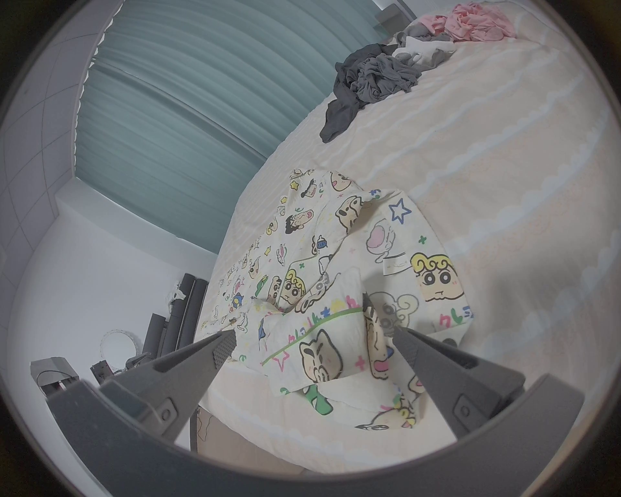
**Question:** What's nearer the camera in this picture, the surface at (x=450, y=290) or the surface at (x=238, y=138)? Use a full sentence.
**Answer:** The nearer to the camera, of the surface at (x=450, y=290) and the surface at (x=238, y=138), is the surface at (x=450, y=290).

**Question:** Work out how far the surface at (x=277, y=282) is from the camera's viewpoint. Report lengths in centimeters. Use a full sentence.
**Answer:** From where the picture was taken, the surface at (x=277, y=282) is about 28.2 centimeters away.

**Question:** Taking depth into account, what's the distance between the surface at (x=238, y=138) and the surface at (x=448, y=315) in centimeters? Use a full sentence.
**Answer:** The straight-line distance between the surface at (x=238, y=138) and the surface at (x=448, y=315) is 173.1 centimeters.

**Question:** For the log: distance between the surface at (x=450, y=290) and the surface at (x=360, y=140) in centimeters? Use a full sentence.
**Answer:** The estimated distance from the surface at (x=360, y=140) to the surface at (x=450, y=290) is 30.6 centimeters.

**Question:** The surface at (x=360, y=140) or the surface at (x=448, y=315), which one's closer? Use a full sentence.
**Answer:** Of the surface at (x=448, y=315) and the surface at (x=360, y=140), the one in front from the camera's view is the surface at (x=448, y=315).

